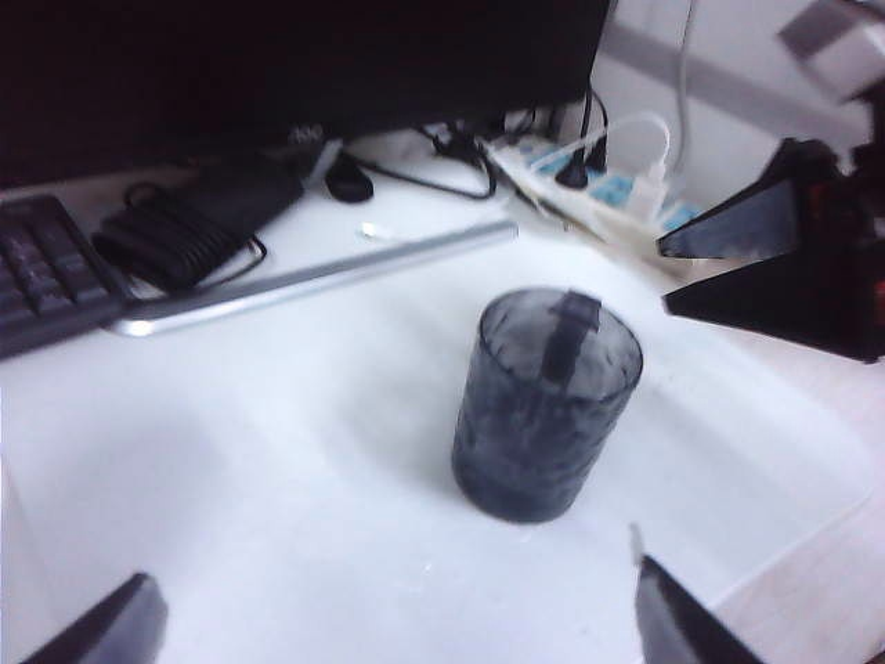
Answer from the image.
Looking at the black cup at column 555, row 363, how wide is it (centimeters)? That'd be about 6.7 cm.
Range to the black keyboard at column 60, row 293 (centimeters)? Its depth is about 35.3 cm.
